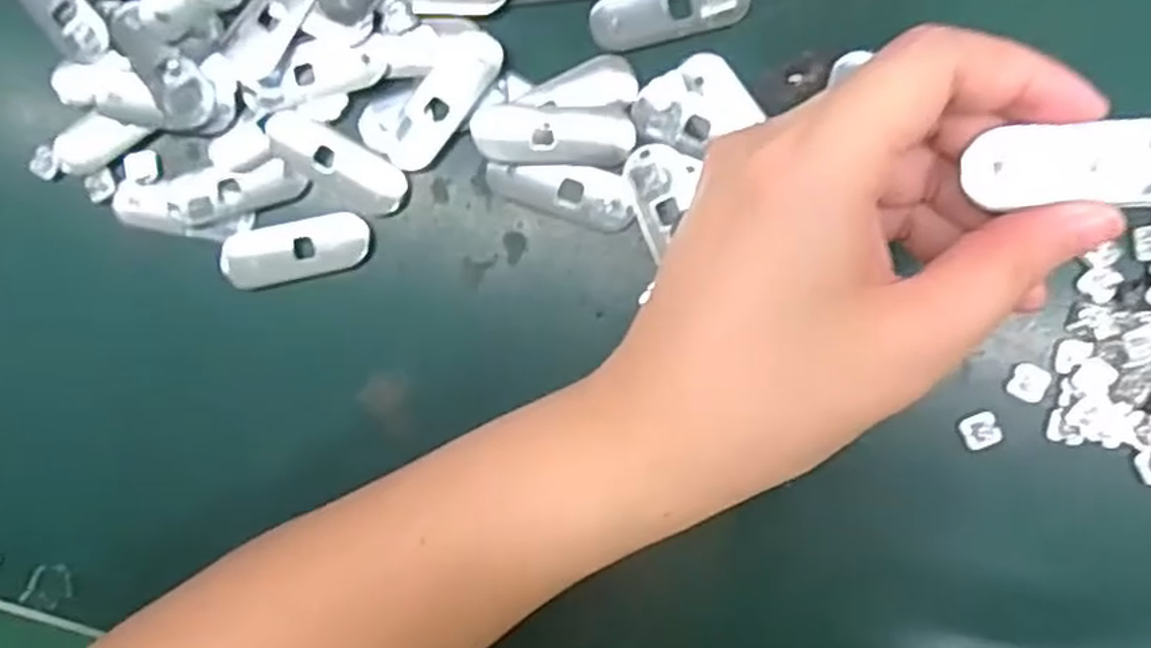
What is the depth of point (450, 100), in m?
0.27
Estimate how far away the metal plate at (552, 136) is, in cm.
27.1
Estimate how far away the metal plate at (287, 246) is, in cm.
28.3
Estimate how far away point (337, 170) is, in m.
0.28
